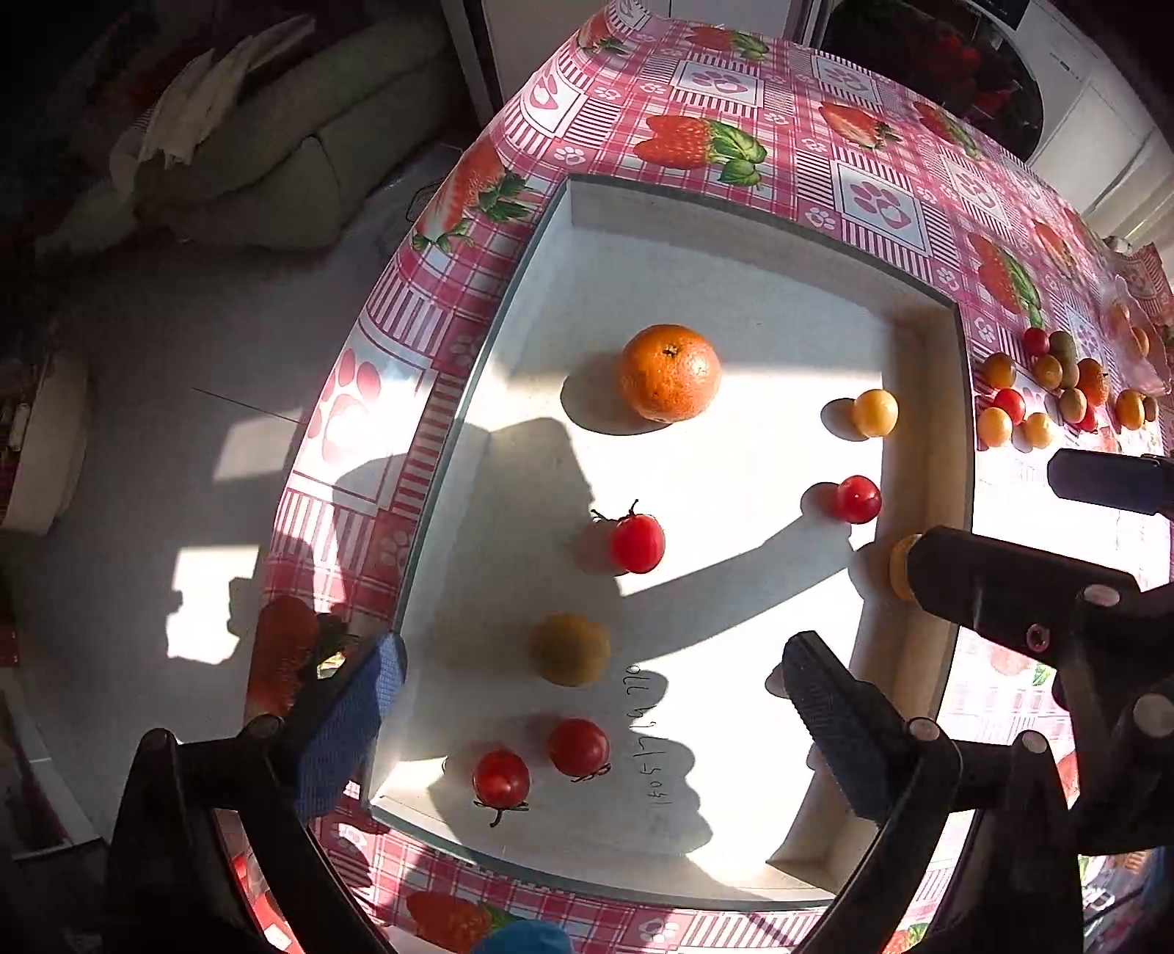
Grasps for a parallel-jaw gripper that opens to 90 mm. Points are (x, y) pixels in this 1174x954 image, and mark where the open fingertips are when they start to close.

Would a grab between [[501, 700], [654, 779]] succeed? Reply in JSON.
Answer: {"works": true}

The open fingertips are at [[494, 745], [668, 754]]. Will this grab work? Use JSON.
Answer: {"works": false, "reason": "blocked"}

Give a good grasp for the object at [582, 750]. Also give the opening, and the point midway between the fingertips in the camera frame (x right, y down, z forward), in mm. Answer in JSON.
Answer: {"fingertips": [[532, 724], [627, 760]], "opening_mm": 40, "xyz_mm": [-4, 95, 160]}

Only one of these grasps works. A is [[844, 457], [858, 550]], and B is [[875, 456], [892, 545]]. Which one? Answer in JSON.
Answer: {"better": "A", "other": "slips"}

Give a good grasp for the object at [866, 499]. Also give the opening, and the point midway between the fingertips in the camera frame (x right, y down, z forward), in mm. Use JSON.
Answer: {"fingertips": [[836, 457], [867, 548]], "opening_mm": 42, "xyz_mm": [115, 1, 174]}

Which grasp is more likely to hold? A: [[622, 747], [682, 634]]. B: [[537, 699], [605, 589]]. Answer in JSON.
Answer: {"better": "B", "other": "misses"}

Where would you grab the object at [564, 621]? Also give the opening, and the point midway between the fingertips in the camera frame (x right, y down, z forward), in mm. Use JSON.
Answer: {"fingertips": [[515, 612], [630, 676]], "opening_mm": 50, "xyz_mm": [-7, 55, 166]}

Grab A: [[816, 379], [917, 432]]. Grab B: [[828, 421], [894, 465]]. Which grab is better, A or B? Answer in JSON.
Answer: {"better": "A", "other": "slips"}

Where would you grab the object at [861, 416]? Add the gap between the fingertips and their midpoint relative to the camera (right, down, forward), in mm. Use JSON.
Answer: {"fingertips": [[842, 380], [892, 458]], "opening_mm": 43, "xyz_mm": [130, -38, 181]}

